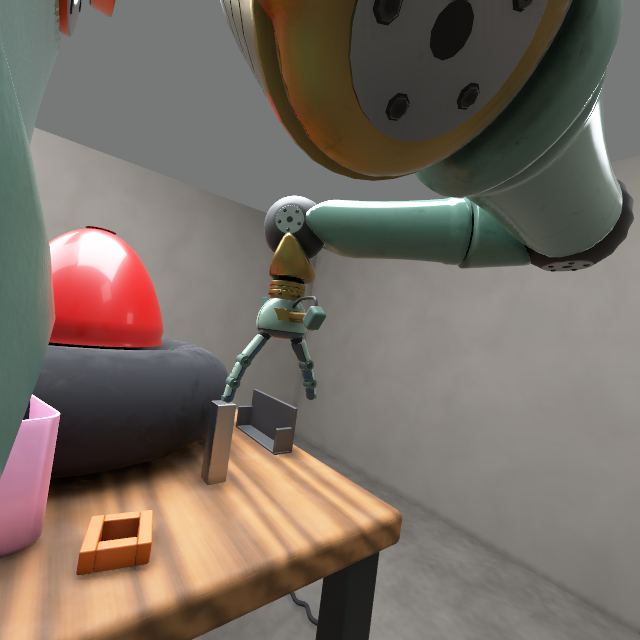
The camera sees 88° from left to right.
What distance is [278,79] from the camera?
0.093 meters

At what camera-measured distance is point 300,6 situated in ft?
0.246

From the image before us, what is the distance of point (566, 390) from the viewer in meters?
1.597

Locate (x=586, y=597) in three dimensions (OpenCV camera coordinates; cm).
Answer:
(116.6, 121.4, 145.1)

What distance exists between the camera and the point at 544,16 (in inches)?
3.62

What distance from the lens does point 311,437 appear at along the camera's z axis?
302.6 cm

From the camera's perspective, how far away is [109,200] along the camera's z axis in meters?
2.208

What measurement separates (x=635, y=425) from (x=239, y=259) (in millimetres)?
2629

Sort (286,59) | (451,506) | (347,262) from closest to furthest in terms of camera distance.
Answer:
1. (286,59)
2. (451,506)
3. (347,262)

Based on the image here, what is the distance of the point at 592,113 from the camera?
14.1cm

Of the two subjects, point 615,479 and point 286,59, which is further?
point 615,479

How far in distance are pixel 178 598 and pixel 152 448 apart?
239 millimetres

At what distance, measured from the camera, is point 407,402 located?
2.280m

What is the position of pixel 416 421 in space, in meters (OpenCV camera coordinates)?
(0.642, 0.675, 2.208)

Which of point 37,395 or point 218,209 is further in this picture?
point 218,209

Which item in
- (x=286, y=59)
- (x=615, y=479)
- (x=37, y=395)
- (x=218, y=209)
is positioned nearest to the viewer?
(x=286, y=59)

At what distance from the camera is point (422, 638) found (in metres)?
1.172

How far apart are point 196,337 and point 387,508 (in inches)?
93.65

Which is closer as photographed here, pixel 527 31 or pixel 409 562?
pixel 527 31

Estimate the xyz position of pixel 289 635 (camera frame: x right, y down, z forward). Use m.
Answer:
(-0.103, 1.062, 1.117)

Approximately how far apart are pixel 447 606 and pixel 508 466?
742mm

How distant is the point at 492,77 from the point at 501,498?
2148 millimetres

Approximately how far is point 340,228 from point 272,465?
458 mm
